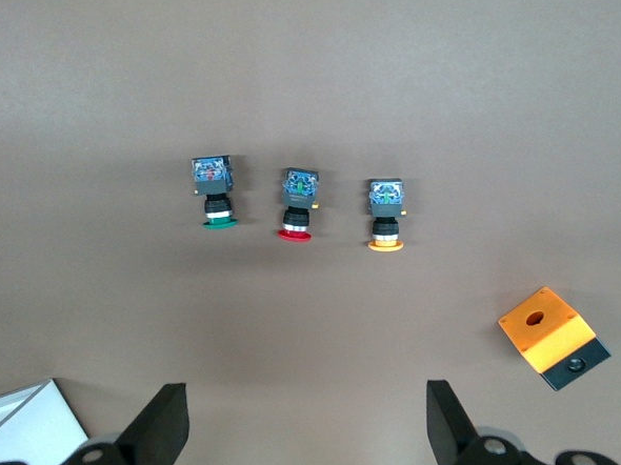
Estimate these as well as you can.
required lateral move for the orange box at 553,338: right
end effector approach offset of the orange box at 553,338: 25.2 cm
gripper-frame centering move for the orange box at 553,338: right 24.3 cm; down 7.3 cm
